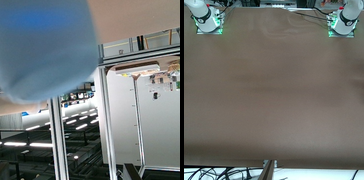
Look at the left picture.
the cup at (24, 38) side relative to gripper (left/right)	left
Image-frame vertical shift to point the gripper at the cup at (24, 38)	up
